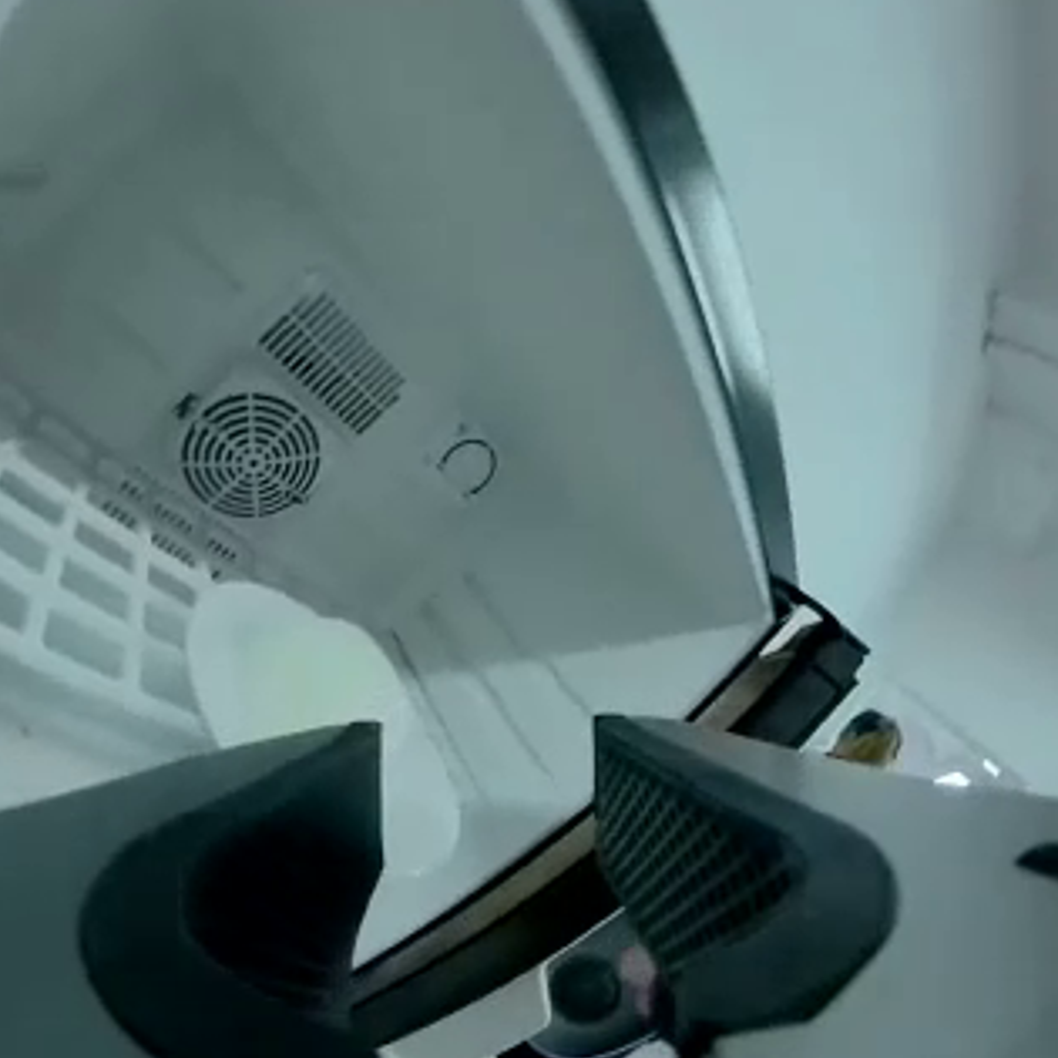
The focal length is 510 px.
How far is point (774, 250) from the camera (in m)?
0.538
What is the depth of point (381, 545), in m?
0.356
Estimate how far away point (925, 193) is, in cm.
68.3
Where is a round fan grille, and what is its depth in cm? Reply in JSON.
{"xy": [250, 448], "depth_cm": 27.5}
